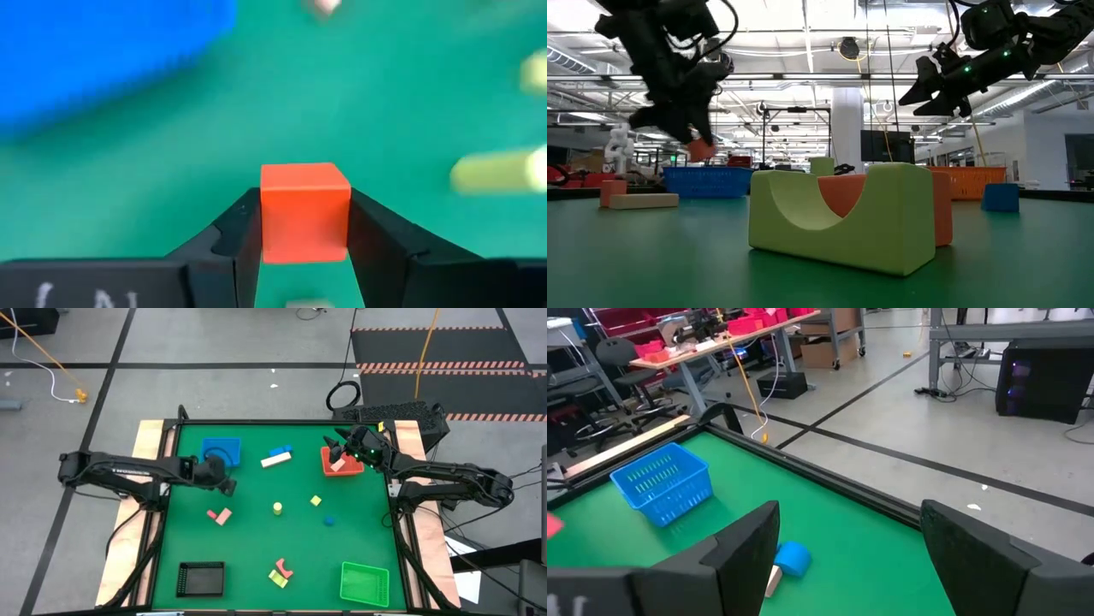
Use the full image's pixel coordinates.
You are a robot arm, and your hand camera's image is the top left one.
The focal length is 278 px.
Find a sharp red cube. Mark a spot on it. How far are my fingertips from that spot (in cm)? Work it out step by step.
Where the fingertips would meet: at (301, 204), depth ≈ 11.0 cm
Sharp red cube: at (304, 212), depth ≈ 9.5 cm
Ahead = object depth − fingertip depth = 9.5 − 11.0 = -1.5 cm
Right of the fingertips ≈ 0.0 cm
Down from the fingertips ≈ 0.0 cm
Straight-line distance = √(ahead² + right² + down²) = √((-1.5)² + 0.0² + 0.0²) = 1.5 cm
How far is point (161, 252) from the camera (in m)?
0.169
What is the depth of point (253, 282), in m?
0.083
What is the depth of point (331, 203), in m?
0.095
